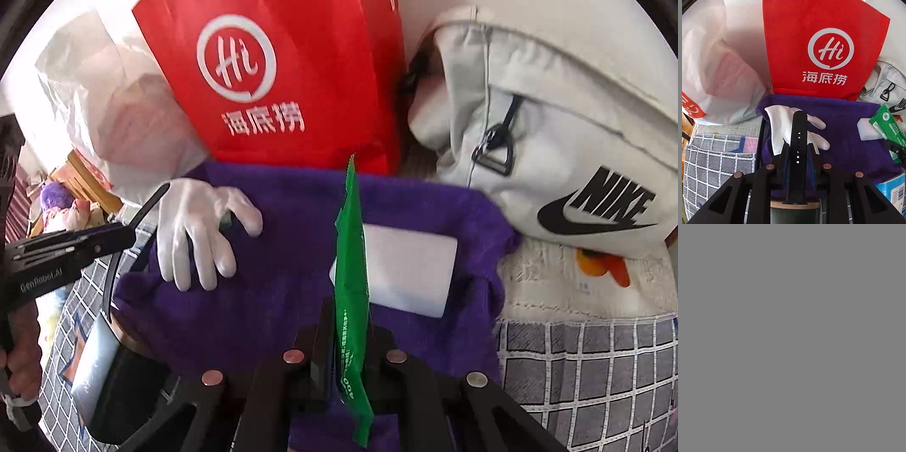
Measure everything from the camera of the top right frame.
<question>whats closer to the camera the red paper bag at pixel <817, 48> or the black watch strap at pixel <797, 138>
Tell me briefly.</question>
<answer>The black watch strap is closest.</answer>
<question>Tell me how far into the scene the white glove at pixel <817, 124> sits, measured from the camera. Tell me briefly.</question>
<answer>Looks like 22.3 centimeters.</answer>
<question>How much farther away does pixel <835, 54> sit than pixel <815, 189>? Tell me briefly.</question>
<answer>About 9.9 centimeters further away.</answer>
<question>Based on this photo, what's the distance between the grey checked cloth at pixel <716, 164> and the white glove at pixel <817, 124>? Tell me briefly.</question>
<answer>Around 25.0 centimeters, point to point.</answer>
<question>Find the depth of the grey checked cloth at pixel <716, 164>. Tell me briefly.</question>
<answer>Its depth is about 17.1 centimeters.</answer>
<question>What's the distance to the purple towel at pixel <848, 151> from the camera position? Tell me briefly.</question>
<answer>Estimated at 20.0 centimeters.</answer>
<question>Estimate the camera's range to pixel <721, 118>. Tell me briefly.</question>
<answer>Maybe 18.5 centimeters.</answer>
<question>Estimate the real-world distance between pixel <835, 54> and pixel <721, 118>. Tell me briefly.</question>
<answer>Just about 25.4 centimeters.</answer>
